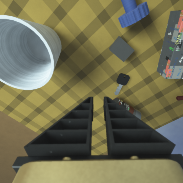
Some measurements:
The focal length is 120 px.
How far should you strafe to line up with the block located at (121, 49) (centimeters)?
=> 4 cm to the right.
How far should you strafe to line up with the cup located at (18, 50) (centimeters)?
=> 12 cm to the left.
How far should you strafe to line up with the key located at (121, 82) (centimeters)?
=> 5 cm to the right.
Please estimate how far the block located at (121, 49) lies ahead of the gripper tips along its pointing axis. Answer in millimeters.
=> 97 mm.
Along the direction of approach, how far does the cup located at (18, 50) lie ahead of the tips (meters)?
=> Around 0.09 m forward.
